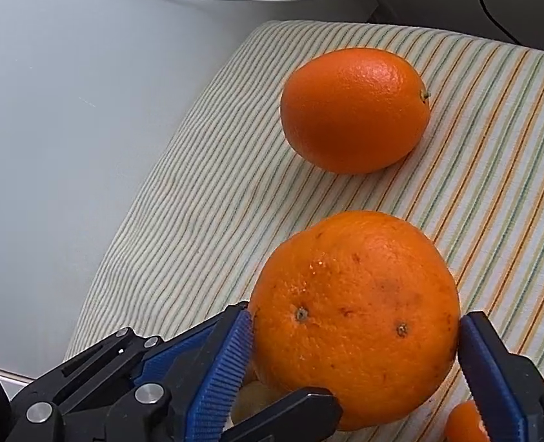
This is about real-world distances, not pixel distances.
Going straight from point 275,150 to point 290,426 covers 0.20 metres.
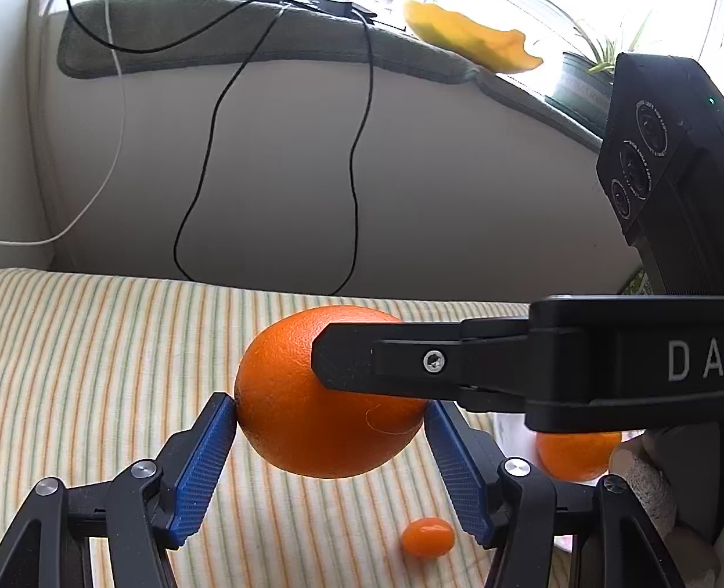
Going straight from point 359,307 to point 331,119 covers 0.28 metres.
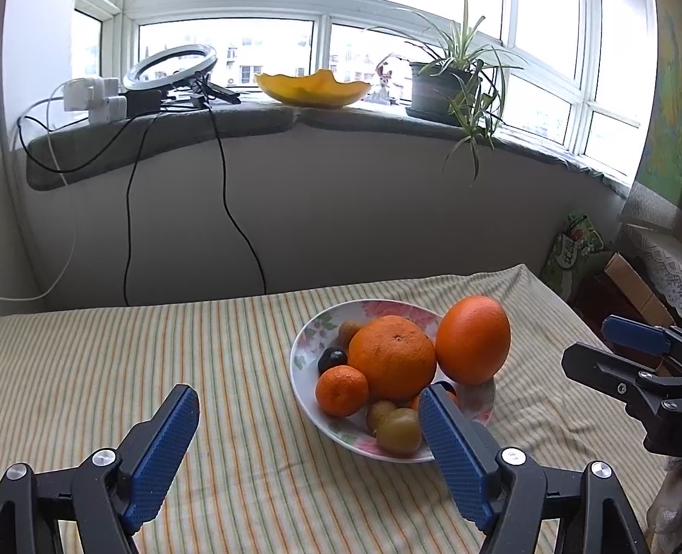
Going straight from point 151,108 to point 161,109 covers 0.02 metres.
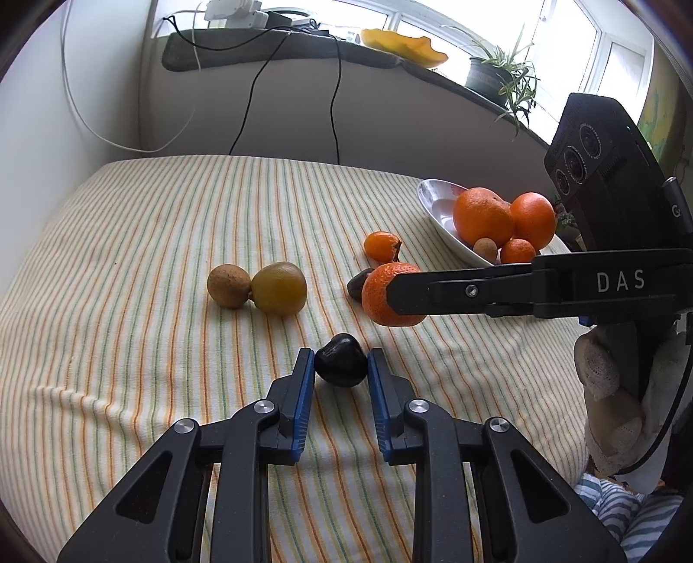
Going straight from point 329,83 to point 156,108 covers 0.32 metres.
